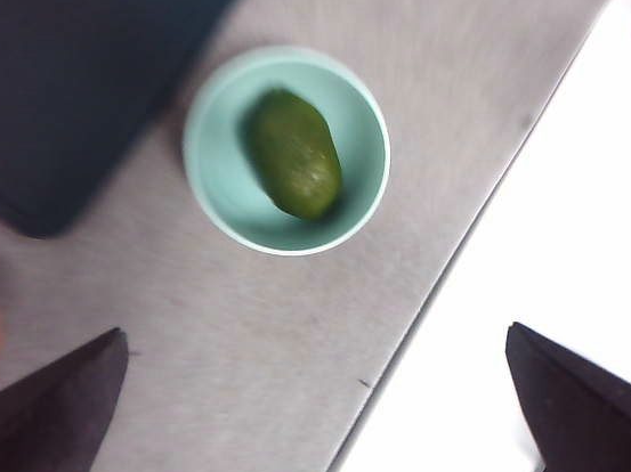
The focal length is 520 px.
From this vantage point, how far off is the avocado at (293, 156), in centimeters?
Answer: Approximately 31.4 centimeters.
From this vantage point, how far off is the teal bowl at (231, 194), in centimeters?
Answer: Approximately 34.1 centimeters.
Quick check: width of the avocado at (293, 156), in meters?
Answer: Approximately 0.052 meters.
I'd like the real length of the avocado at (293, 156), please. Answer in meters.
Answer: Approximately 0.086 meters.
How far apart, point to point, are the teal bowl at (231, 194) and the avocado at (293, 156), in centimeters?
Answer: Approximately 5.5 centimeters.
